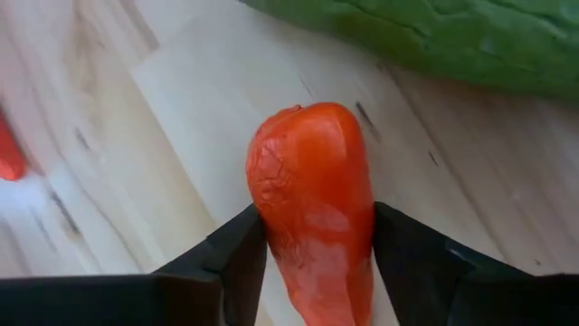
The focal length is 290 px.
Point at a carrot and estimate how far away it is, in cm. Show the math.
Position in the image: (308, 180)
Opposite edges: (266, 226), (372, 209)
Apparent size = sqrt((372 - 266)**2 + (226 - 209)**2) = 107 px
Real size ~ 3.2 cm
Depth = focal length * real size / apparent size = 290 * 3.2 / 107 = 8.7 cm
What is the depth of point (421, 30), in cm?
7.7
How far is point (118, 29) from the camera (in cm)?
13.9
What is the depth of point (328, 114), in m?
0.079
